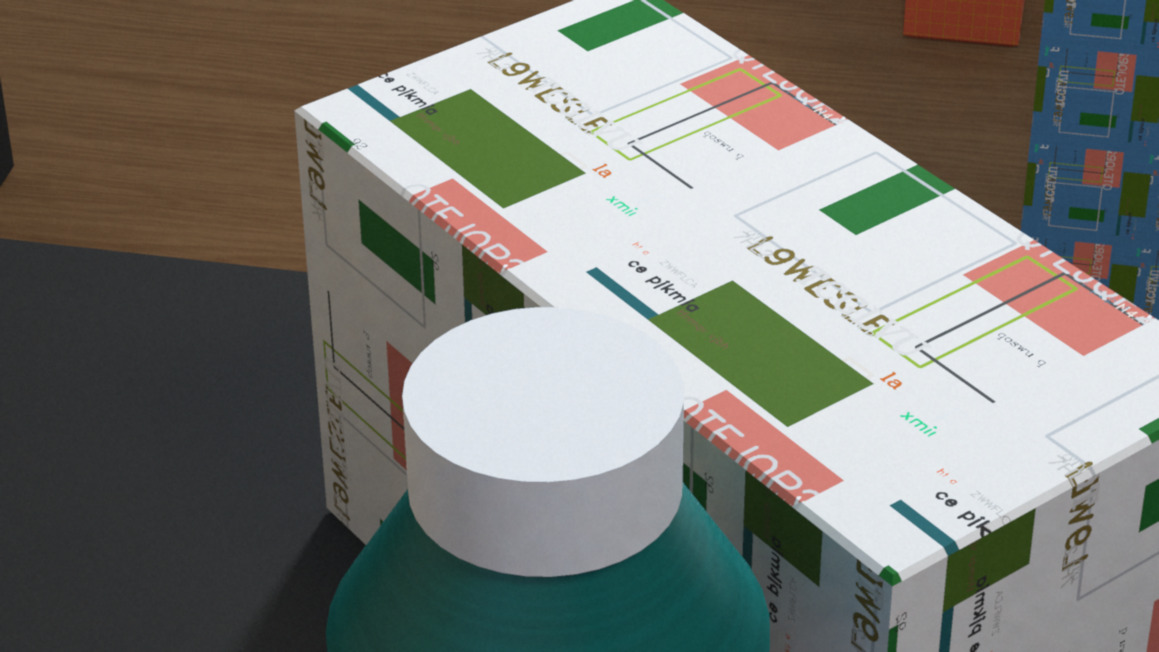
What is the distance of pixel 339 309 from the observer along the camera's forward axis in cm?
41.9

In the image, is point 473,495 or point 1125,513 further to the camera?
point 1125,513

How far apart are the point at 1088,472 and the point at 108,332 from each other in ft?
0.688

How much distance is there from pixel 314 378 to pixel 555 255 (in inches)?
4.49

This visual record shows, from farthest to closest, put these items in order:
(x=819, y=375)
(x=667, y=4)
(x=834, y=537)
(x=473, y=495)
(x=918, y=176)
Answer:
(x=667, y=4)
(x=918, y=176)
(x=819, y=375)
(x=834, y=537)
(x=473, y=495)

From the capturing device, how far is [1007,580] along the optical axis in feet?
1.113

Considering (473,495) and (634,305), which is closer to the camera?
(473,495)

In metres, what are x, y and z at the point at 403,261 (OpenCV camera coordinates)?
(-0.025, -0.009, 0.396)

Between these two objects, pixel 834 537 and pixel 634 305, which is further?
pixel 634 305

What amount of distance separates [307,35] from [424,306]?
5.213 feet

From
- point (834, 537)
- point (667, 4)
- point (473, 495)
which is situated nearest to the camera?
point (473, 495)

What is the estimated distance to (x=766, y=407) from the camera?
34.9 cm

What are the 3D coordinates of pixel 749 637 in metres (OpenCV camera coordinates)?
(0.019, 0.035, 0.313)

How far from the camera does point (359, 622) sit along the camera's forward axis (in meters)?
0.311

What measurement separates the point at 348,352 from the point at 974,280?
101 mm

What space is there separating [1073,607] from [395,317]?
10.9 centimetres

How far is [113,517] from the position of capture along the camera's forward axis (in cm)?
45.2

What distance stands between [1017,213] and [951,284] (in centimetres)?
143.2

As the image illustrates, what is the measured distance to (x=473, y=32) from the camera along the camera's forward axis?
6.447ft

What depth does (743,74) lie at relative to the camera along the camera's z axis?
412 millimetres

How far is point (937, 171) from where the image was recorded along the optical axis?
1.821 meters

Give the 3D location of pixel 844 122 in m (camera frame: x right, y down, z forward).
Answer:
(0.038, -0.029, 0.401)

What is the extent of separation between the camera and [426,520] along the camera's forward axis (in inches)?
11.79
